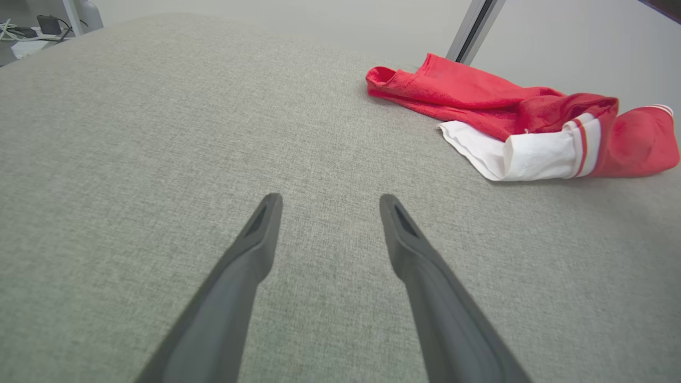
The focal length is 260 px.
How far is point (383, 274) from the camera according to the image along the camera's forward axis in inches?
5.69

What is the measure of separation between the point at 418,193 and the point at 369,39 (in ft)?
2.064

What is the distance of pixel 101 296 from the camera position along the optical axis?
11.4cm

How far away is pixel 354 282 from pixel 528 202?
15.8 cm

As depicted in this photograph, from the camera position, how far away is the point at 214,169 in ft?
0.551

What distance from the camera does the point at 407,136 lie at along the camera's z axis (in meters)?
0.232

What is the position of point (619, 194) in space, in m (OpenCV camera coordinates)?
(0.267, 0.013, 0.241)

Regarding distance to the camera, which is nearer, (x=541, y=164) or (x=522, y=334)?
(x=522, y=334)

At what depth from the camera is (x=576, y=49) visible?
0.640 metres

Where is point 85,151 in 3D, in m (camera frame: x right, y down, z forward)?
(-0.162, -0.019, 0.161)

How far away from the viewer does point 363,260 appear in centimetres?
14.8

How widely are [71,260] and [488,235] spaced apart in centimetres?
23.5

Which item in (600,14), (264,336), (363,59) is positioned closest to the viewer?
(264,336)

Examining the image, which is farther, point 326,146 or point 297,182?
point 326,146

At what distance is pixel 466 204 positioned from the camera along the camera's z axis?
18.9 centimetres

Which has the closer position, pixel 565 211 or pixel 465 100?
pixel 565 211

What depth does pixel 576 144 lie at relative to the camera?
0.201m

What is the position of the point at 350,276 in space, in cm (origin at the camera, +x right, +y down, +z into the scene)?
(0.5, 5.1, 14.1)

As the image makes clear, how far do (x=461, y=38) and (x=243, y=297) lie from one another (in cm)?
78.6

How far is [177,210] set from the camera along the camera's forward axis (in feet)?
0.479

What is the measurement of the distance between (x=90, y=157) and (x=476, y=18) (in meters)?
0.793

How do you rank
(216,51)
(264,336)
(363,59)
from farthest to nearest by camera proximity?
(363,59), (216,51), (264,336)

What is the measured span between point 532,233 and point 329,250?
14.5 cm
